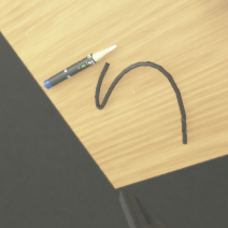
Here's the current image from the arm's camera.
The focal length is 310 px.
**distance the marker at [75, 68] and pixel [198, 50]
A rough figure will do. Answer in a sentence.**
The distance separating the marker at [75, 68] and pixel [198, 50] is roughly 13 centimetres.

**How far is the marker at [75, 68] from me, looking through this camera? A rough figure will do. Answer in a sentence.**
The distance between the lens and the marker at [75, 68] is 36 centimetres.

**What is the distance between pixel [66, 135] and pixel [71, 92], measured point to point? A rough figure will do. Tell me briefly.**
Straight-line distance, pixel [66, 135] to pixel [71, 92]: 94 centimetres.

